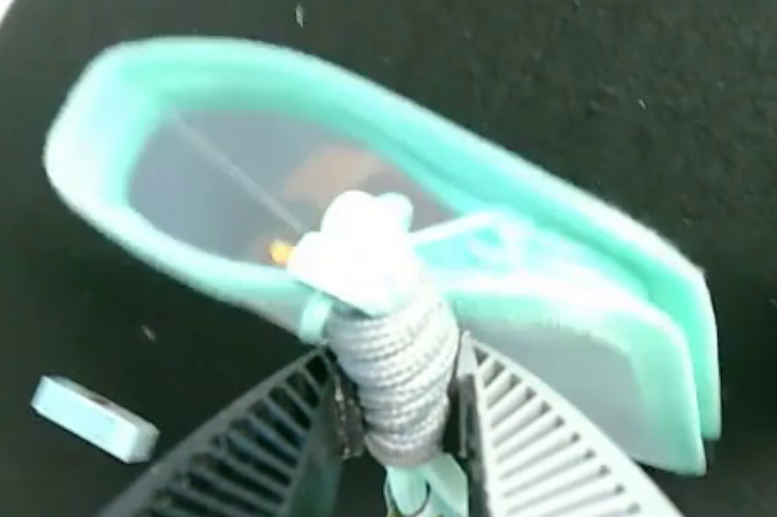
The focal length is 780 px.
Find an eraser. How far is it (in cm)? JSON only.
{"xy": [67, 404], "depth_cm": 37.7}
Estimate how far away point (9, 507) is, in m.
0.381
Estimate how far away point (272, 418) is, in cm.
11.2
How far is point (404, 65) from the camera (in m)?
0.361
